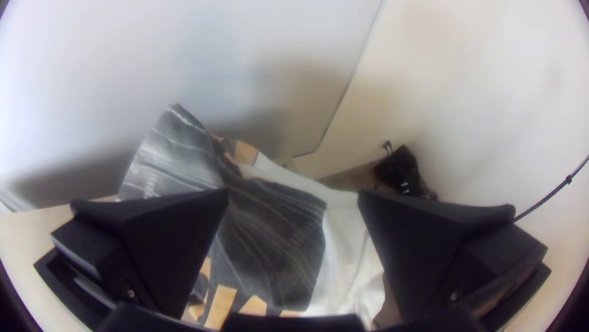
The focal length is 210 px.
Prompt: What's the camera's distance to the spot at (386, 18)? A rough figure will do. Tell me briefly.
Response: The depth is 448mm.

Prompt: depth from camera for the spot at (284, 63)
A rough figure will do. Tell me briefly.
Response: Somewhere near 476mm.

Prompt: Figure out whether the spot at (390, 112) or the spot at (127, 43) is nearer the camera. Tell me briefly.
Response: the spot at (127, 43)

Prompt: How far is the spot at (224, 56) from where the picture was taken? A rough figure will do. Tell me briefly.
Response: The camera is 394mm from the spot at (224, 56).

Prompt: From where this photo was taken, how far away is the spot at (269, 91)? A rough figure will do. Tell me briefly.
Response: It's roughly 532mm from the lens.

